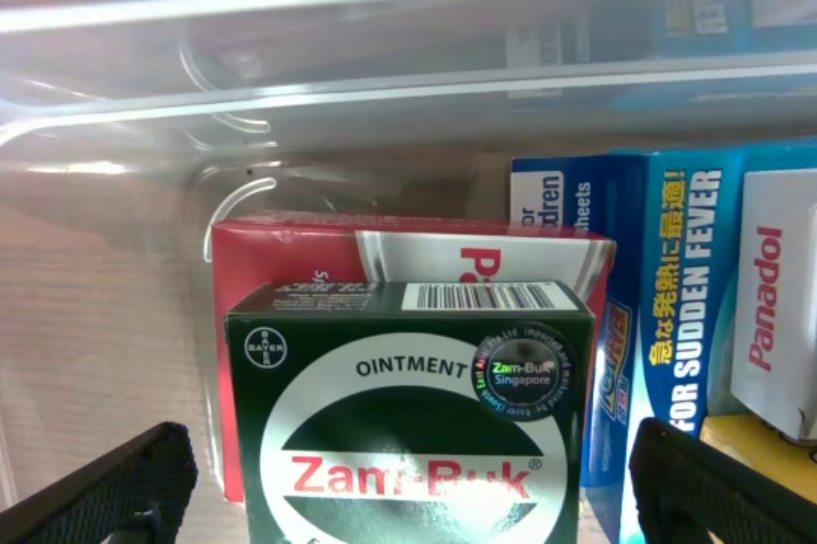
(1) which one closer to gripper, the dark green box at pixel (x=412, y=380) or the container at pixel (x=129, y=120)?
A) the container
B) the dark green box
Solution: B)
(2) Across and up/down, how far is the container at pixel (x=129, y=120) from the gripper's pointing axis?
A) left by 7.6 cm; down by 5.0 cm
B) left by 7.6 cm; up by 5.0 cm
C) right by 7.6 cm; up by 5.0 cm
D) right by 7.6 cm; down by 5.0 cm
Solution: B)
